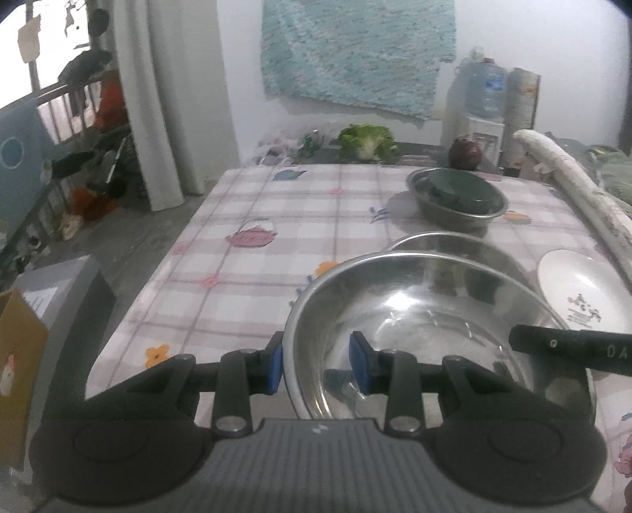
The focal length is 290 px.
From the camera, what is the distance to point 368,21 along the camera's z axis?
1457 mm

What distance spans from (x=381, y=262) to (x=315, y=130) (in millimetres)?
2086

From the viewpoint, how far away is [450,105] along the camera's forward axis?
174.7cm

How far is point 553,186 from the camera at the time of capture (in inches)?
21.83

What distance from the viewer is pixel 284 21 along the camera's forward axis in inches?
59.40

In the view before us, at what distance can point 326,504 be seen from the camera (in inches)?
1.46

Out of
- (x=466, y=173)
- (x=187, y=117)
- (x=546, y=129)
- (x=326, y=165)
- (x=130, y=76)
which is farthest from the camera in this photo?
(x=546, y=129)

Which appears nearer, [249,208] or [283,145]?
[249,208]

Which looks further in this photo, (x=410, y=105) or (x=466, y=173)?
(x=410, y=105)

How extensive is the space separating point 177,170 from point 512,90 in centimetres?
232.1

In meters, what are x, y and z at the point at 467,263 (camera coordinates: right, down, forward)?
(0.110, -0.003, 0.198)

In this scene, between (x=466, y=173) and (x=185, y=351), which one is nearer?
(x=185, y=351)

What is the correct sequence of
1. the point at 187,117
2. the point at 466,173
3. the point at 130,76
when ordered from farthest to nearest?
the point at 187,117 → the point at 130,76 → the point at 466,173

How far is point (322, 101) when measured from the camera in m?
1.920

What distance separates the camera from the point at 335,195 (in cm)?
50.1

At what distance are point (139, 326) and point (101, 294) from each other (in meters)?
0.451

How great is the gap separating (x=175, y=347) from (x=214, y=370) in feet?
0.739

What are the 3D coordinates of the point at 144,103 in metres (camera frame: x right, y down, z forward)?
(-0.909, -0.858, 1.150)

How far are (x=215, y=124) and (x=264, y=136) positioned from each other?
0.526 m

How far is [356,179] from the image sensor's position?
1.806 feet

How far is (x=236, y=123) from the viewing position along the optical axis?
5.251 feet

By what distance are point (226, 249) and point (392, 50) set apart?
6.528 ft

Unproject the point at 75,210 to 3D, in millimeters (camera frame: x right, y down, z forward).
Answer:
(-1739, -408, 1528)
